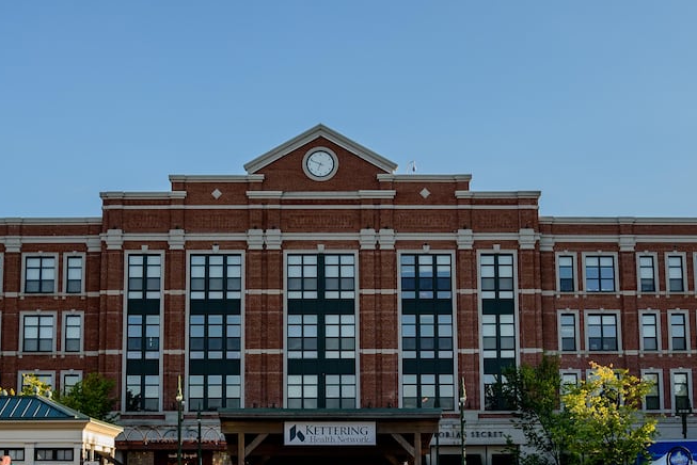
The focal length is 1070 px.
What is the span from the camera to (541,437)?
177 ft

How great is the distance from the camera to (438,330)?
58461mm

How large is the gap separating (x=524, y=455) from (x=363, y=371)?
9.82 m

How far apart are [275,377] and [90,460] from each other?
22987 millimetres

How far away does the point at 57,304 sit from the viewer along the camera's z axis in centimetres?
5915

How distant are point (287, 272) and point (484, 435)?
1385 cm

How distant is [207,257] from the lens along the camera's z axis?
59177 millimetres

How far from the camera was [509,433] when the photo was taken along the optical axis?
5622 cm

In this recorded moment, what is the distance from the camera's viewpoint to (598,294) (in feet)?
198

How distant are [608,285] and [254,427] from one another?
27.5 metres

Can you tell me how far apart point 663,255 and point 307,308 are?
66.9ft

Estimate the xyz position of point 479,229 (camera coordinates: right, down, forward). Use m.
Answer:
(7.23, -0.10, 59.62)

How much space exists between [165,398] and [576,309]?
23227 millimetres

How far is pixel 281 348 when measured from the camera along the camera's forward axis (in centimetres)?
5789

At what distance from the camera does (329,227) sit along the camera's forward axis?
59.6 meters

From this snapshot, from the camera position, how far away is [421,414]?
41.8m

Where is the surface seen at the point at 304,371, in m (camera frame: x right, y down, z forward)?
(-2.38, 7.58, 57.87)

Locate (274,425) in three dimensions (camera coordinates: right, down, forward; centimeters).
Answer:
(-285, 747, 4111)
